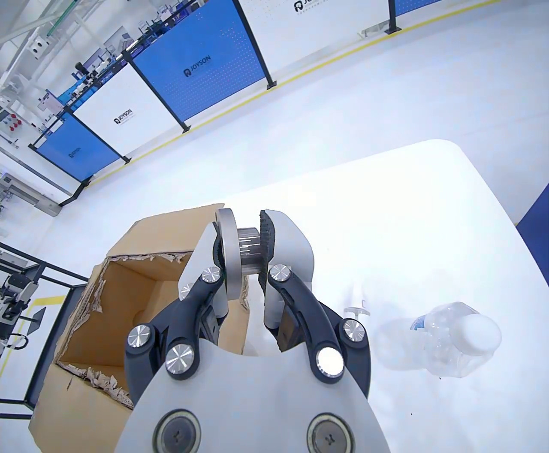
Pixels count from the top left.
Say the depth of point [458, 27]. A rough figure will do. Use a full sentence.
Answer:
The photo places point [458, 27] at a depth of 1.6 metres.
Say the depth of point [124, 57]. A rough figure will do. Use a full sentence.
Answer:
The photo places point [124, 57] at a depth of 2.4 metres.
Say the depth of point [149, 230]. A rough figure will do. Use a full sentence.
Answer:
The photo places point [149, 230] at a depth of 0.5 metres.
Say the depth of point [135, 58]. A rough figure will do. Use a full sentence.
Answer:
The photo places point [135, 58] at a depth of 2.4 metres.
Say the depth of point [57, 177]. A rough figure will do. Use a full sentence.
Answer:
The photo places point [57, 177] at a depth of 3.7 metres.
